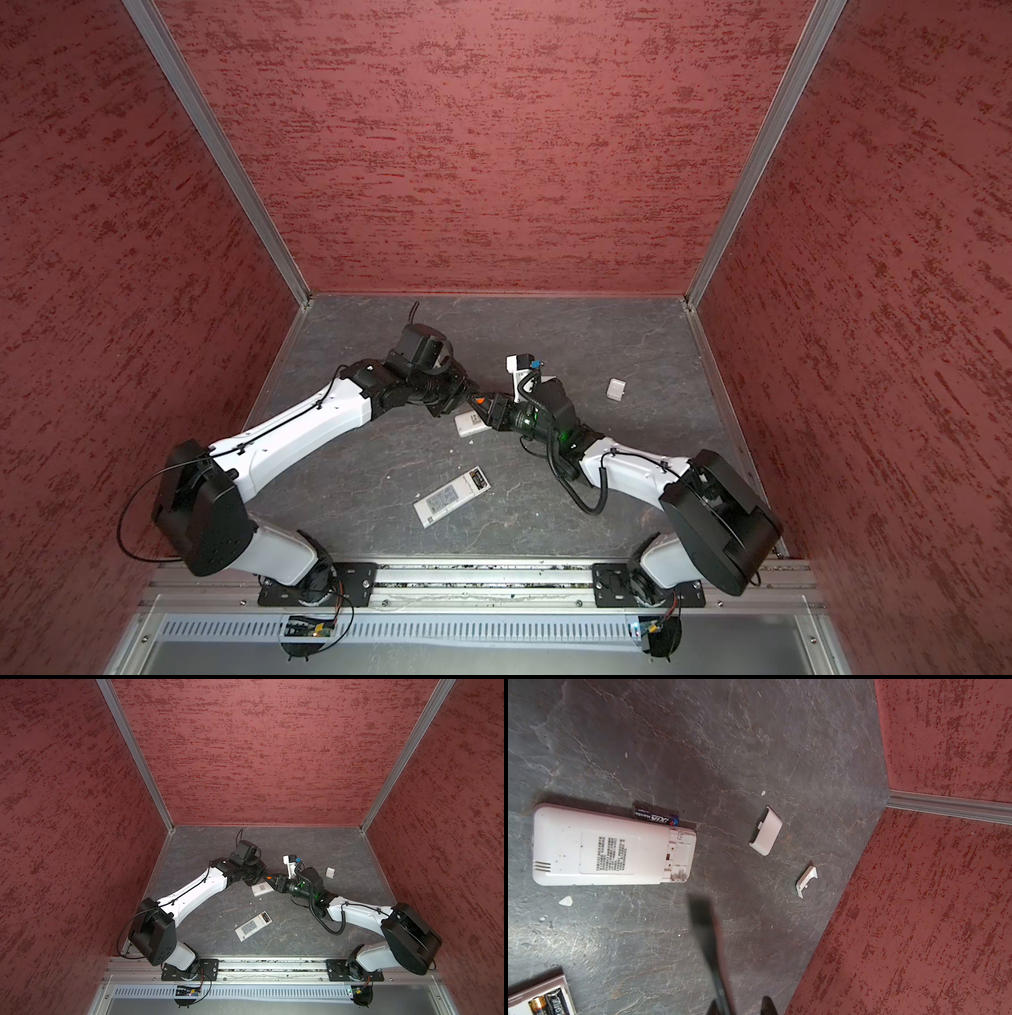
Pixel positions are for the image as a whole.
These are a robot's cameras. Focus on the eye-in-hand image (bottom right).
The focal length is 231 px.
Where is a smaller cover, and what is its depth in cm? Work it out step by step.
Position in the image: (806, 876)
Opposite edges: (797, 892), (816, 867)
Span in pixels = sqrt((816 - 797)^2 + (892 - 867)^2) = 31 px
Real span ≈ 6.3 cm
Depth = focal length * real span / span in pixels = 231 * 6.3 / 31 = 46.9 cm
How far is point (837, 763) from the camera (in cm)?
40.6
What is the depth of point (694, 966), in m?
0.324
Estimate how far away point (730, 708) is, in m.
0.233
